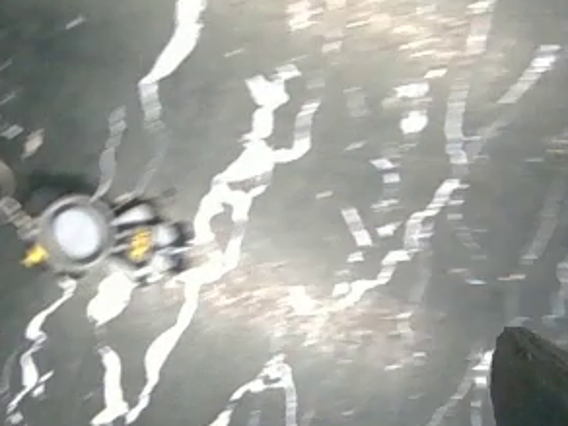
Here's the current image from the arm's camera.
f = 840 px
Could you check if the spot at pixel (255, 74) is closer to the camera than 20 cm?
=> no
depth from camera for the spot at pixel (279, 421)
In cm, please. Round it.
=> 34 cm
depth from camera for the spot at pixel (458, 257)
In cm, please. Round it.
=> 34 cm
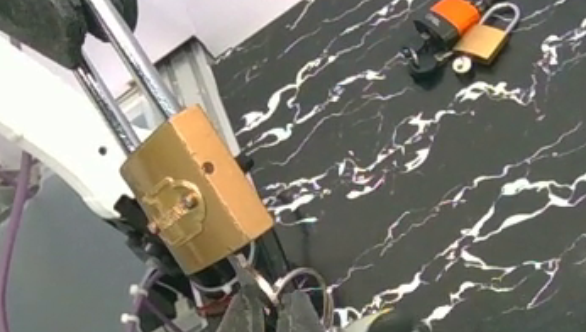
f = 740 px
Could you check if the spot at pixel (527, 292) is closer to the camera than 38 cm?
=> no
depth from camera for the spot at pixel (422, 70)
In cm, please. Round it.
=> 65 cm
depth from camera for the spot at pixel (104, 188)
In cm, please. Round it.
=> 51 cm
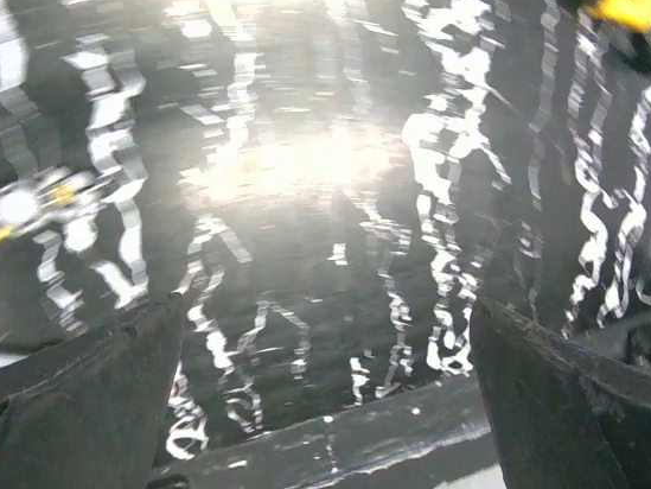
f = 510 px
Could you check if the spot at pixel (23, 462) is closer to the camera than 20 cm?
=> yes
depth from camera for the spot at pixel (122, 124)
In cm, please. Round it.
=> 28 cm
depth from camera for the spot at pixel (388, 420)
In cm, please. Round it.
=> 42 cm
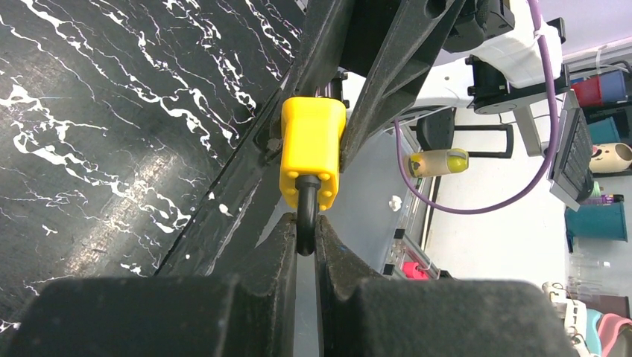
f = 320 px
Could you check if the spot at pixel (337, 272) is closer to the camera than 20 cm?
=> yes
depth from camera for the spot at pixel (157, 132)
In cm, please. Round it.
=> 45 cm
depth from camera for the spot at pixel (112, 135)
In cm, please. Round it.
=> 41 cm
